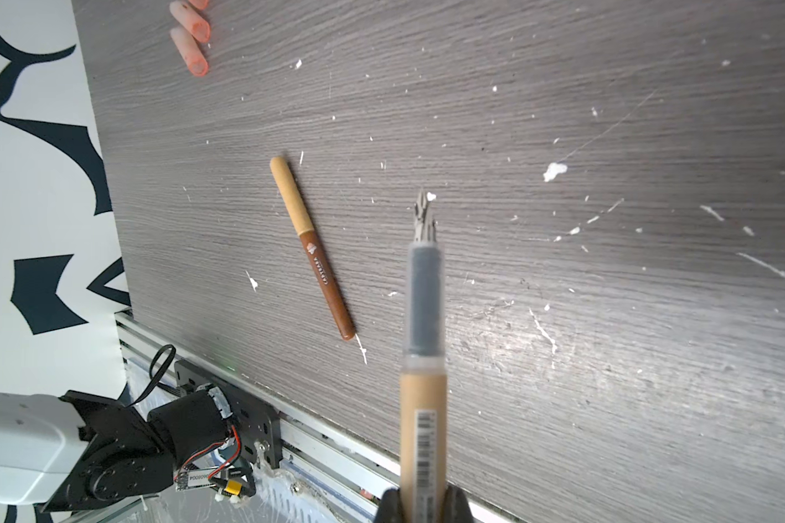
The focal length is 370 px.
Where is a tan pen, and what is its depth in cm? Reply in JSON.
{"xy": [280, 170], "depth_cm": 27.4}
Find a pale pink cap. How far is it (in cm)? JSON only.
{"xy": [196, 61], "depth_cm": 31.0}
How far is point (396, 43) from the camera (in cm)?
21.1
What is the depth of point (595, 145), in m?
0.165
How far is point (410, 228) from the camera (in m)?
0.232
